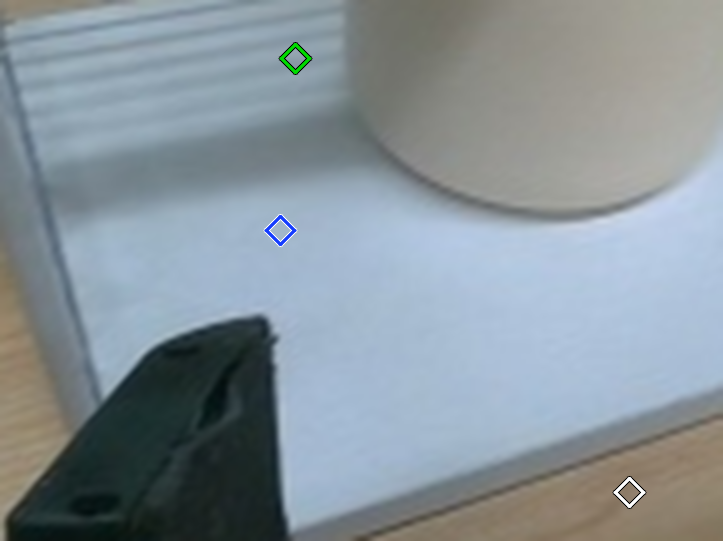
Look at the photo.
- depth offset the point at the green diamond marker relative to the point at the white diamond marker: 61 millimetres
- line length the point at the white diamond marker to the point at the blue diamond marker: 85 millimetres
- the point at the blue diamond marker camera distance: 222 millimetres
